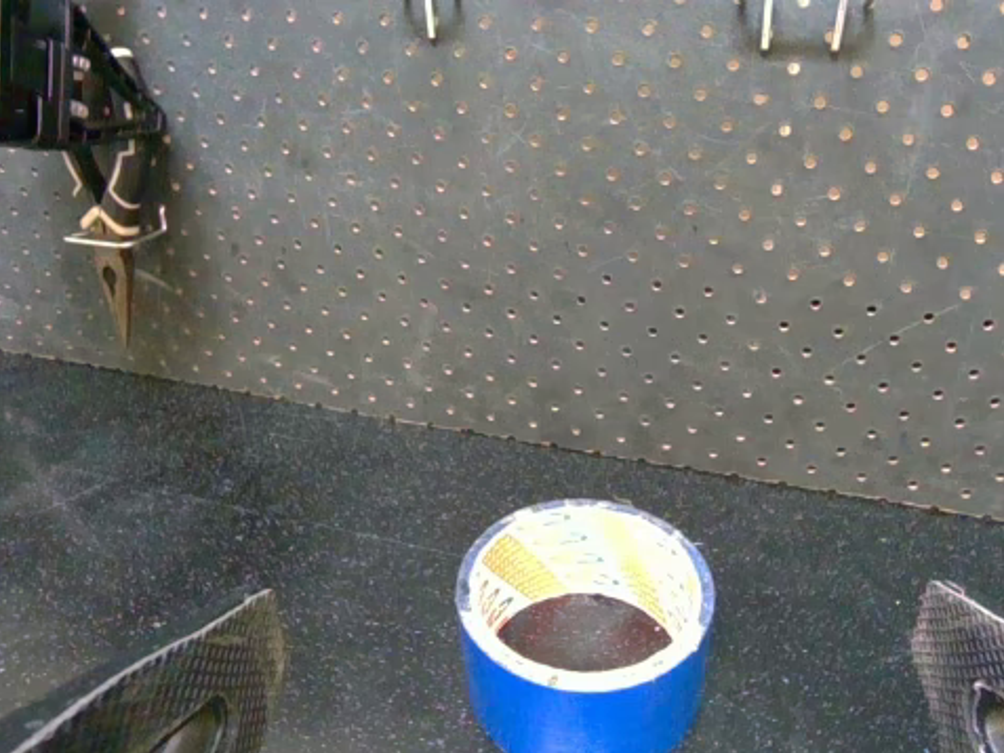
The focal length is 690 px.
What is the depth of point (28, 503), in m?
0.35
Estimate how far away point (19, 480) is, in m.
0.36
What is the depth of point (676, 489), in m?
0.37
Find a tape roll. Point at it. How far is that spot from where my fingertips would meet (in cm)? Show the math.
Where the fingertips would meet: pixel (602, 597), depth ≈ 9.9 cm
Tape roll: pixel (565, 547), depth ≈ 27.5 cm
Forward = object depth - fingertip depth = 27.5 - 9.9 = 17.6 cm
Right of the fingertips ≈ -1.4 cm
Down from the fingertips ≈ 3.4 cm
Total distance = √(forward² + right² + down²) = √(17.6² + (-1.4)² + 3.4²) = 18.0 cm
